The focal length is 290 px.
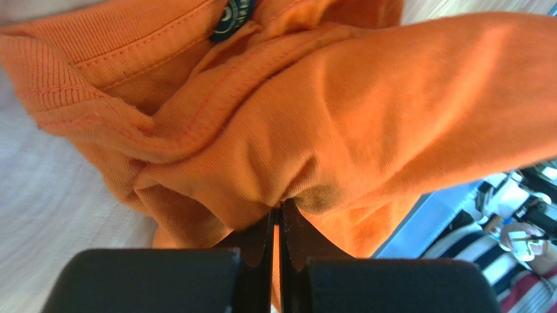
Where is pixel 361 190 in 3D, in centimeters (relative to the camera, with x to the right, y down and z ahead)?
(3.1, 1.3, 11.1)

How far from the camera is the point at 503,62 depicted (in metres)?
0.108

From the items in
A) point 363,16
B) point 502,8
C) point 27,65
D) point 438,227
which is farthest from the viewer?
point 438,227

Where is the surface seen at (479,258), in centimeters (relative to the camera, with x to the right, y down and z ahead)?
(75.6, 38.2, 108.9)

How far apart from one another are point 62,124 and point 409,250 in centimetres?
71.1

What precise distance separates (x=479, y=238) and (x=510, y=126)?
4.154 feet

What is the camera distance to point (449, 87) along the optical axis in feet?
0.338

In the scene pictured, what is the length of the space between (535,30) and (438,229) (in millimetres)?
763

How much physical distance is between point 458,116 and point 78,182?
0.147m

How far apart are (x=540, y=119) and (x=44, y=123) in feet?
0.552

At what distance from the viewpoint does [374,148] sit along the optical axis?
4.14 inches

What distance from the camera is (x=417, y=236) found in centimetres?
61.7

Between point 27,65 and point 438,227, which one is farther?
point 438,227

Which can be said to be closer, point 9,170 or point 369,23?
point 9,170

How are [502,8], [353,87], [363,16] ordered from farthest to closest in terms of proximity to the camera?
[502,8] > [363,16] > [353,87]

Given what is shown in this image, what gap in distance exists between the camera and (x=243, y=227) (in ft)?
0.316

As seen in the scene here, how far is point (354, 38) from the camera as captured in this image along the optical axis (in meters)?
0.109

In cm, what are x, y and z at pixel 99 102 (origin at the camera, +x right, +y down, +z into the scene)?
(-5.2, -1.6, 8.5)

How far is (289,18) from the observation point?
4.20 inches

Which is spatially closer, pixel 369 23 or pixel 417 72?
pixel 417 72

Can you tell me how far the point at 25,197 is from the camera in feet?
0.336

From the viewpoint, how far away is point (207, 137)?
0.095 m

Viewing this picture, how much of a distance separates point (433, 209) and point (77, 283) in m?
0.623
